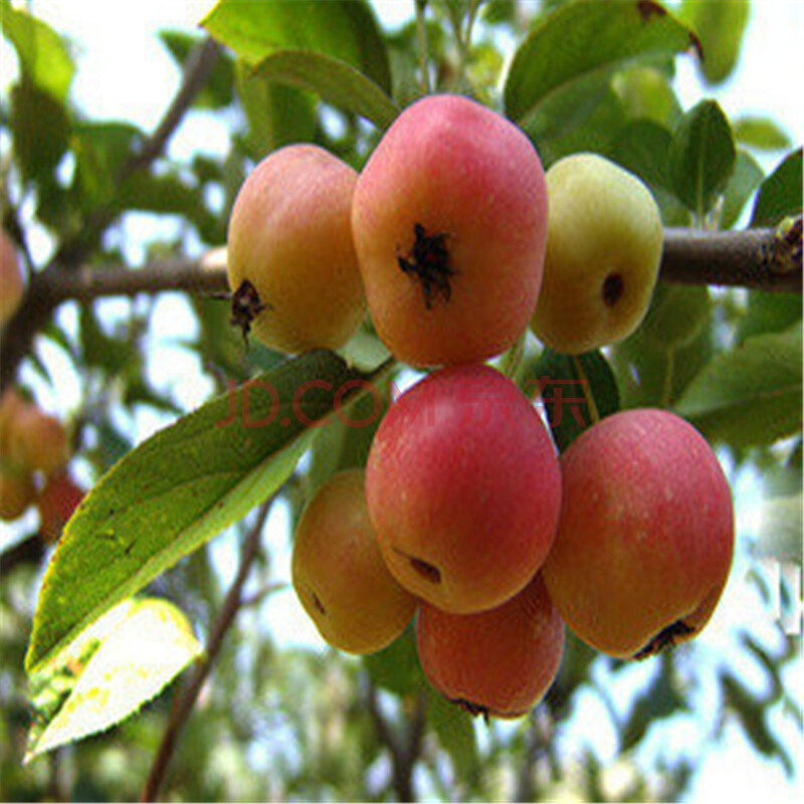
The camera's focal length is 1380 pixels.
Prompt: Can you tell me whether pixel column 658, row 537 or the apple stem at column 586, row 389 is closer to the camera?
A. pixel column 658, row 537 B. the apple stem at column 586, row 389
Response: A

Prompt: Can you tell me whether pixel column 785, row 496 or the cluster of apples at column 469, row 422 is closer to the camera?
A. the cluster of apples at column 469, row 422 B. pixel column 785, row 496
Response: A

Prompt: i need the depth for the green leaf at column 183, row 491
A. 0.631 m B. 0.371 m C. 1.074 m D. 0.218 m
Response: D

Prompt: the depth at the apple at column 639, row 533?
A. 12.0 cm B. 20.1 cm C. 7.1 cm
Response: B

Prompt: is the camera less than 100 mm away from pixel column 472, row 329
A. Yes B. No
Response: B

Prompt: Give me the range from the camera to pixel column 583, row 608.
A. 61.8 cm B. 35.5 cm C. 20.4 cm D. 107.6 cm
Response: C

